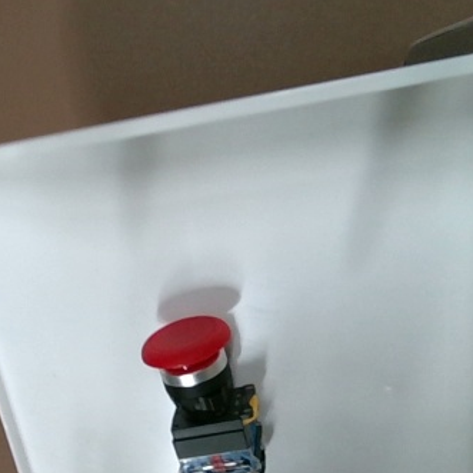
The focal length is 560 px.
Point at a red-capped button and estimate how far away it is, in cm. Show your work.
Pixel: (190, 343)
Opposite edges: (141, 357), (230, 334)
Span in the image = sqrt((230 - 141)**2 + (357 - 334)**2) = 92 px
True span ~ 3.8 cm
Depth = focal length * true span / span in the image = 560 * 3.8 / 92 = 23.1 cm
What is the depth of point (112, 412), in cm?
27.5
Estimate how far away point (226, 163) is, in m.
0.221
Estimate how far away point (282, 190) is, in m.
0.222
